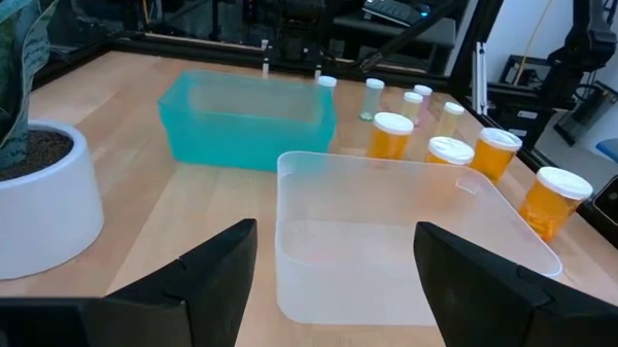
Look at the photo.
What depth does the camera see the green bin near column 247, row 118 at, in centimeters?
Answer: 34.4 centimetres.
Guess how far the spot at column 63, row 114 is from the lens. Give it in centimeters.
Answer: 43.4 centimetres.
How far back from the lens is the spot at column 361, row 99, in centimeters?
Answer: 65.3 centimetres.
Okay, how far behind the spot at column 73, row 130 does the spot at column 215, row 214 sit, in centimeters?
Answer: 5.3 centimetres.
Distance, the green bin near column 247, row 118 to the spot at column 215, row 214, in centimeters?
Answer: 10.3 centimetres.
